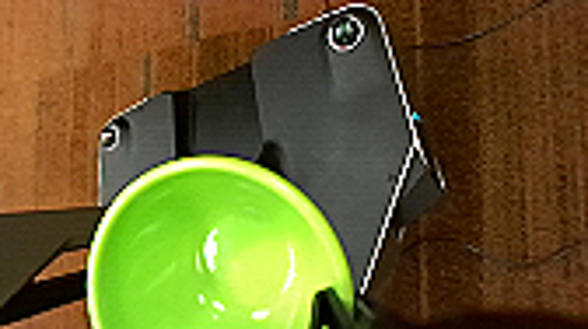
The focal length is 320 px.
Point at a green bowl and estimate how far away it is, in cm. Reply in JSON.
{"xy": [218, 253], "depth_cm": 16.7}
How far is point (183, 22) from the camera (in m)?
0.982
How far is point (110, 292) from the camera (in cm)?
14.5
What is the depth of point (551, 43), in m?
0.620
